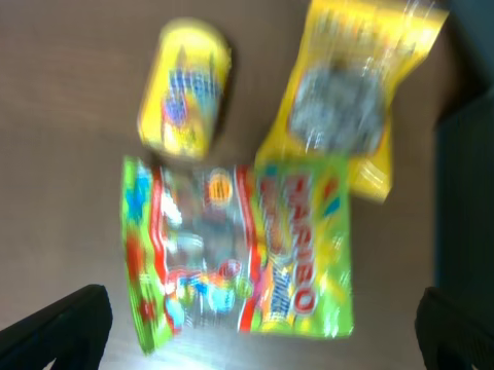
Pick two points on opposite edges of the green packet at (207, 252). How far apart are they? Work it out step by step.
Physical span: about 17.2 cm
Edge pixels: (126, 255), (349, 248)
Apparent span = sqrt((349 - 126)^2 + (255 - 248)^2) = 223 px
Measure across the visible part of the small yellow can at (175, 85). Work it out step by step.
Physical span: about 5.7 cm
Edge pixels: (150, 79), (221, 97)
Apparent span = sqrt((221 - 150)^2 + (97 - 79)^2) = 73 px
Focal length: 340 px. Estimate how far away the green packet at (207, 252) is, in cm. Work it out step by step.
Depth = focal length * physical span / apparent span = 340 * 17.2 / 223 = 26.2 cm
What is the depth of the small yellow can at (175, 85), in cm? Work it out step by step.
Depth = focal length * physical span / apparent span = 340 * 5.7 / 73 = 26.5 cm
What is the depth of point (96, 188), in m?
0.289
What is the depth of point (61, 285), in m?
0.274
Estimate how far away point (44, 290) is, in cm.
27.4
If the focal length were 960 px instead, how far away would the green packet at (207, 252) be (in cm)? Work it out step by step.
Depth = focal length * physical span / apparent span = 960 * 17.2 / 223 = 74.0 cm
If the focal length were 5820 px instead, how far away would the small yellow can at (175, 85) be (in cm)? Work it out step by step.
Depth = focal length * physical span / apparent span = 5820 * 5.7 / 73 = 454.4 cm
